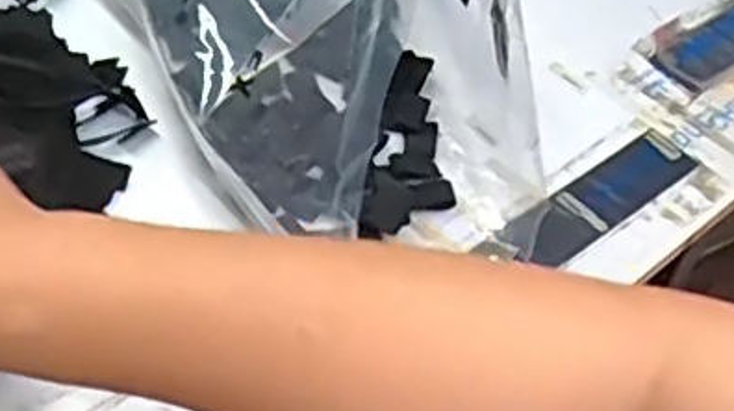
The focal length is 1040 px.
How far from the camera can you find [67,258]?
31.7cm

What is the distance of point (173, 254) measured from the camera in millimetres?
320

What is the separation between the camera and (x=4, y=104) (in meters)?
0.490

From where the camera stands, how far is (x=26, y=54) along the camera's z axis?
1.688 ft

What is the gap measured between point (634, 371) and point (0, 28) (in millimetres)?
363

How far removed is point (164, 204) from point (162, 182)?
0.016 m

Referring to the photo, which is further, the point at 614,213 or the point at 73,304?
the point at 614,213

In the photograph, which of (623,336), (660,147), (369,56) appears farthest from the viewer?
(660,147)

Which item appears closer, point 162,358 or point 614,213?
point 162,358

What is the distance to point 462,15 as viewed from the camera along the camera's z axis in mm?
662

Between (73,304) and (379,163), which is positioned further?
(379,163)

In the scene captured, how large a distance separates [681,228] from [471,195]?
130 millimetres

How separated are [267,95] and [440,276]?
1.201 ft

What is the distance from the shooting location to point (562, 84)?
702mm

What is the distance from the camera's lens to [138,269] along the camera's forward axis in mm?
316

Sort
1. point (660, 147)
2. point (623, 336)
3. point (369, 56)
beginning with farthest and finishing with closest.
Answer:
point (660, 147) > point (369, 56) > point (623, 336)

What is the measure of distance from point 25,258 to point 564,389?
167 mm

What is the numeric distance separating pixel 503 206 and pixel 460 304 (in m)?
0.302

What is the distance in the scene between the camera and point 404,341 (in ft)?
1.038

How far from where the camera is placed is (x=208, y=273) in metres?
0.317

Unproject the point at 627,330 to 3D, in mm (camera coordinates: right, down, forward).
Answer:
(76, 36, 312)

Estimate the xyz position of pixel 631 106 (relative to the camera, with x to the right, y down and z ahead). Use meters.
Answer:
(0.175, -0.066, 0.699)

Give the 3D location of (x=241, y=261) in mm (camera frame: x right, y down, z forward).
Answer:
(-39, 17, 319)
